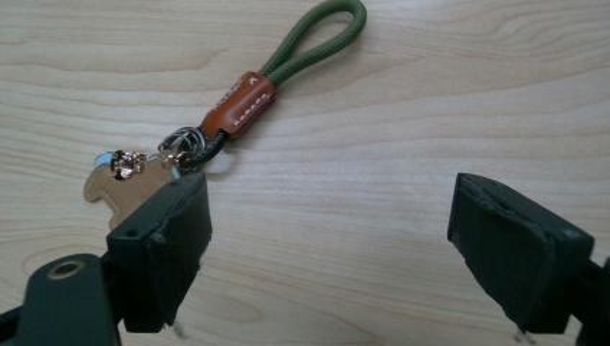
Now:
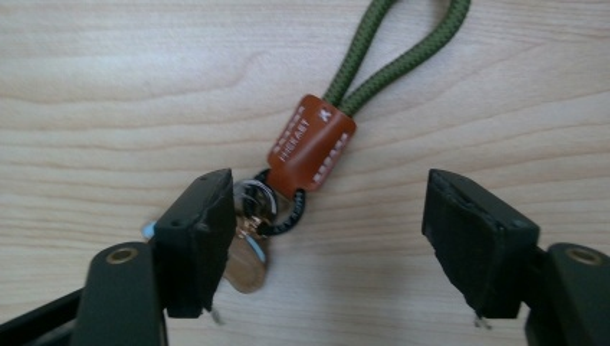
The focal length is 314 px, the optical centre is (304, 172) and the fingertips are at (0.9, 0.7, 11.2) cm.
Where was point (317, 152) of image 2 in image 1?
[241, 106]
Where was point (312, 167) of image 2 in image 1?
[235, 116]
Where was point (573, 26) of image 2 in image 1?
[449, 48]
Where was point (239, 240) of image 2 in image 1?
[166, 170]
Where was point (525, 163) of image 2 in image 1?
[419, 140]
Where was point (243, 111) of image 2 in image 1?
[201, 85]
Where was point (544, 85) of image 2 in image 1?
[430, 84]
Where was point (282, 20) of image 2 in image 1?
[243, 32]
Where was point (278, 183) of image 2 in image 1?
[207, 128]
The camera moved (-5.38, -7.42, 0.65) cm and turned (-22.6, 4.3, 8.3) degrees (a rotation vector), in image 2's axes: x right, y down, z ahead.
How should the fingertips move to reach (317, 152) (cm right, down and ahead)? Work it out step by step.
Same point in image 1: (241, 106)
Lens distortion: small
Corrected for the turn = (241, 106) rotated by (22.6, -4.3, -8.3) degrees = (181, -32)
Disparity in y = -32 - 152 = -184 px
Pixels from centre = -32 - 172 = -204 px
Depth = (focal length * move down - pixels from centre * move ahead) / disparity = (314 * (-7.42) - (-204) * 0.65) / (-184) = (-2329.88 - (-132.6)) / (-184) = -2197.28 / (-184) = 11.9 cm
Right of the camera = (x - centre x) * depth / focal length = (317 - 304) * 11.9 / 314 = 0.5 cm
Down from the camera = (y - centre y) * depth / focal length = (152 - 172) * 11.9 / 314 = -0.8 cm
Offset = (right, down, depth) - fingertips = (0.5, -0.8, 11.9) - (0.9, 0.7, 11.2) = (-0.4, -1.5, 0.7) cm
Would the fingertips close on that exact spot? maybe
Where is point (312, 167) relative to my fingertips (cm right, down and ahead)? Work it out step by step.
Same point in image 1: (235, 116)
Lens distortion: small
Corrected for the turn = (235, 116) rotated by (22.6, -4.3, -8.3) degrees = (177, -17)
Disparity in y = -17 - 167 = -184 px
Pixels from centre = -17 - 172 = -189 px
Depth = (focal length * move down - pixels from centre * move ahead) / disparity = (314 * (-7.42) - (-189) * 0.65) / (-184) = (-2329.88 - (-122.85)) / (-184) = -2207.03 / (-184) = 12.0 cm
Right of the camera = (x - centre x) * depth / focal length = (312 - 304) * 12.0 / 314 = 0.3 cm
Down from the camera = (y - centre y) * depth / focal length = (167 - 172) * 12.0 / 314 = -0.2 cm
Offset = (right, down, depth) - fingertips = (0.3, -0.2, 12.0) - (0.9, 0.7, 11.2) = (-0.6, -0.9, 0.8) cm
Would the fingertips close on that exact spot? maybe
